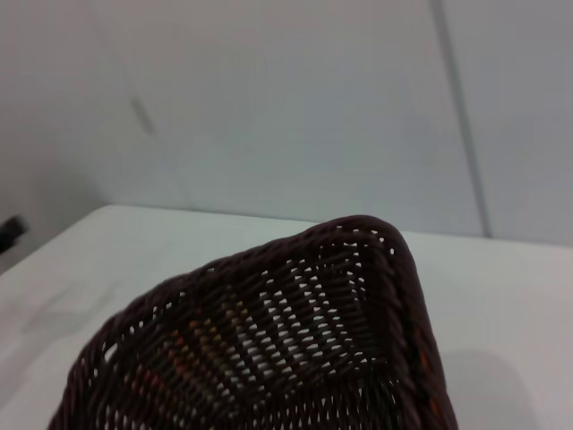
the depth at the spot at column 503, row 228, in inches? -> 16.9in
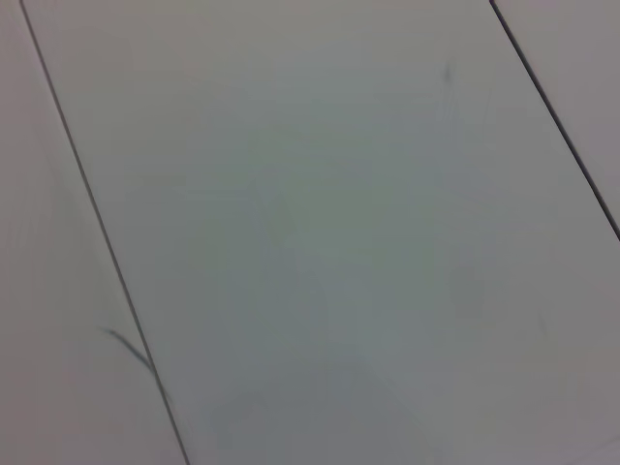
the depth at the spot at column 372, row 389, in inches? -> 17.8in
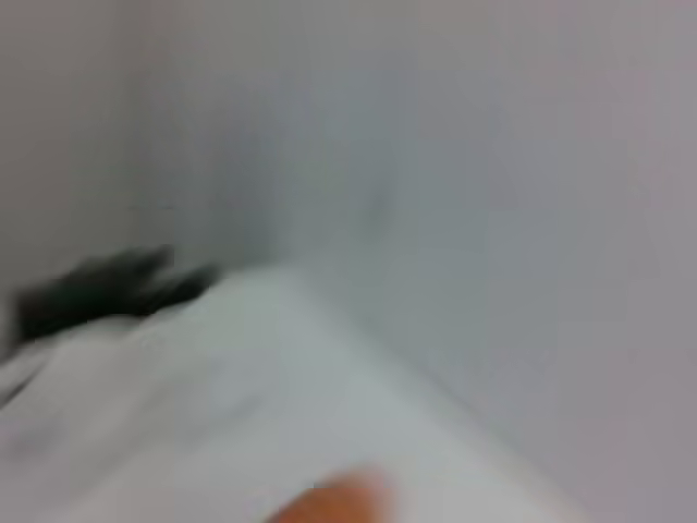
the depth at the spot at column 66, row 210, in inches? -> 35.0in
